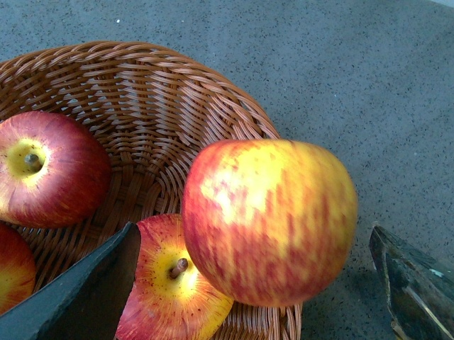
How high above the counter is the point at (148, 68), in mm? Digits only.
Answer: 63
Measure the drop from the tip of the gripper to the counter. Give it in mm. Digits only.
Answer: 123
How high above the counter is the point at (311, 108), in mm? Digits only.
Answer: 0
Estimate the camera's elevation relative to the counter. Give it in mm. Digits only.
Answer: 224
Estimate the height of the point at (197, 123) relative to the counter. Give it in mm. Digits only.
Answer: 37
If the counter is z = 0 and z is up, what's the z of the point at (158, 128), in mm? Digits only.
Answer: 16
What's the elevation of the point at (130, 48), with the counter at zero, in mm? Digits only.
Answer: 70
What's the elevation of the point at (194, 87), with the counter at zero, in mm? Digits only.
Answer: 63
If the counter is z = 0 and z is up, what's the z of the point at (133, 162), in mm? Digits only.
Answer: 17
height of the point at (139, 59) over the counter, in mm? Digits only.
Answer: 68
